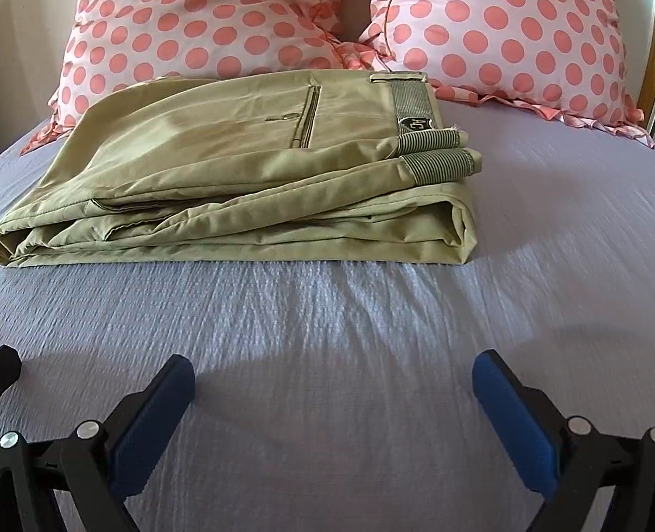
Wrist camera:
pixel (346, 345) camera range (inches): 5
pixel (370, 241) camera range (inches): 6
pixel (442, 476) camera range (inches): 3
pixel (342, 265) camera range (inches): 6
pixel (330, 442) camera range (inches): 4
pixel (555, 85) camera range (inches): 11
